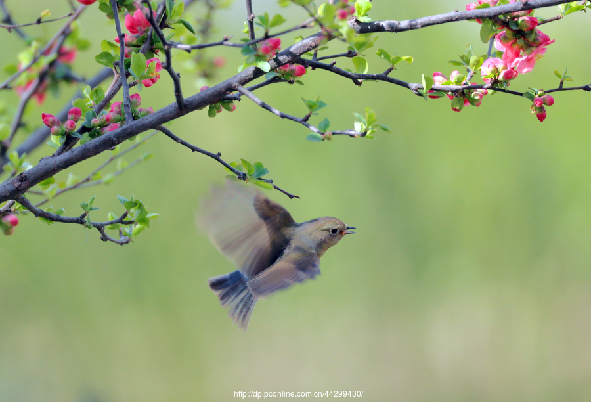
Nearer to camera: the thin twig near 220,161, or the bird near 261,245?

the thin twig

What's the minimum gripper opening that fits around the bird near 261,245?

0.122 m

